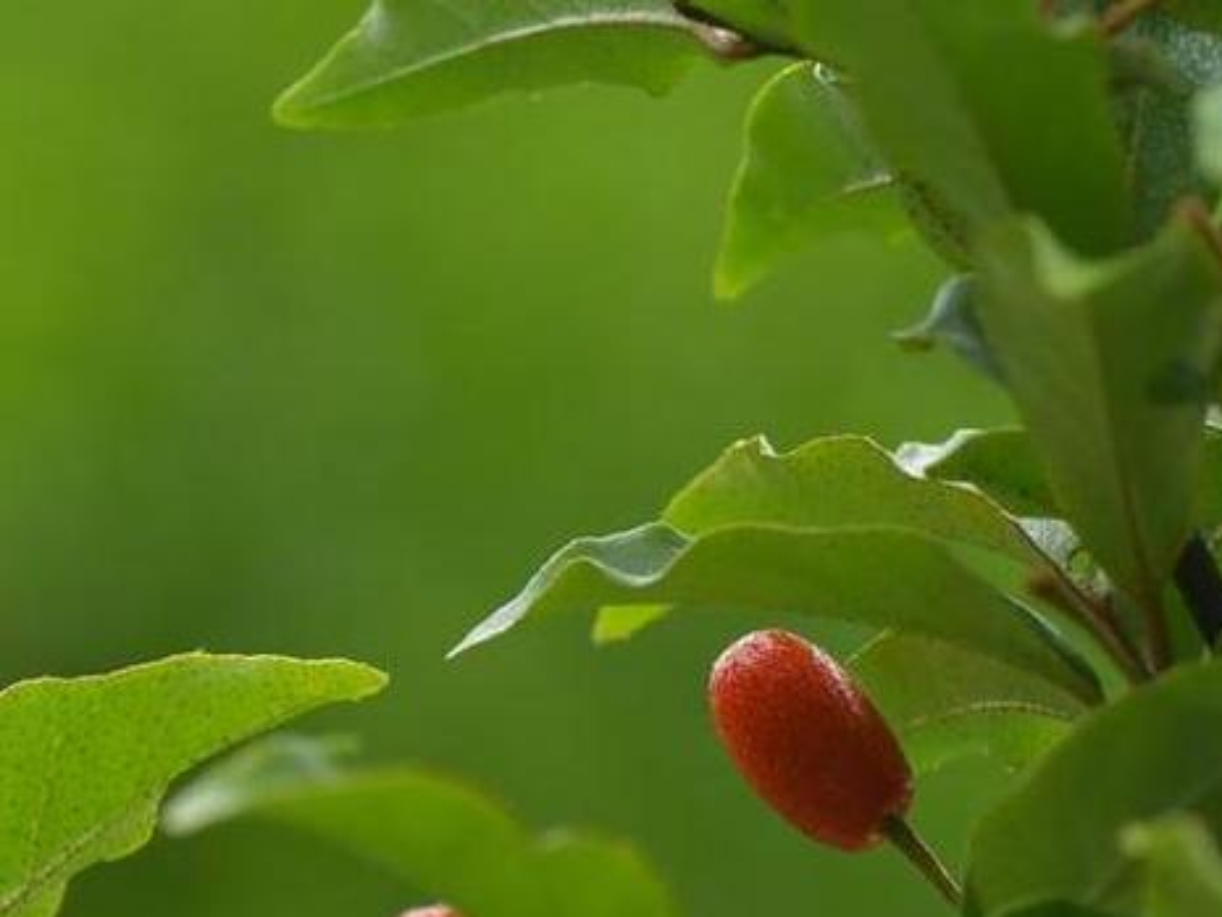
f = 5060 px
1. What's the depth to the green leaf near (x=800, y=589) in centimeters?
32.0
